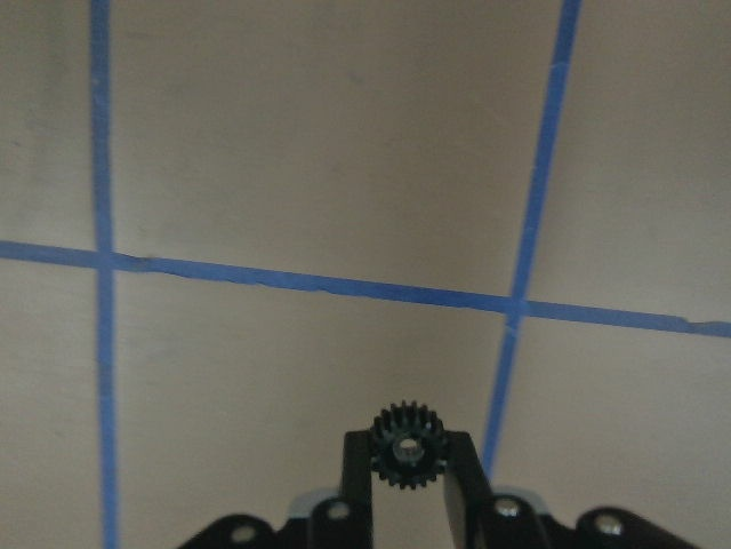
The spot at pixel column 552, row 470 — depth?
1) 23.4 cm
2) 15.5 cm
3) 35.1 cm
Answer: 3
Judging by depth only, is the spot at pixel column 457, row 57 nearer to the viewer than the spot at pixel column 74, row 467?
1) Yes
2) No
Answer: 1
Depth estimate for the spot at pixel column 198, row 118, please.
1) 28.3 cm
2) 96.7 cm
3) 64.2 cm
4) 42.7 cm
Answer: 1
How far off is the spot at pixel column 689, row 118 from whoever took this picture?
1) 19.7 cm
2) 29.5 cm
3) 8.7 cm
4) 13.1 cm
Answer: 2
How much distance separates the camera from the spot at pixel column 326, row 73?
1) 11.2 cm
2) 28.1 cm
3) 17.7 cm
4) 44.5 cm
Answer: 2
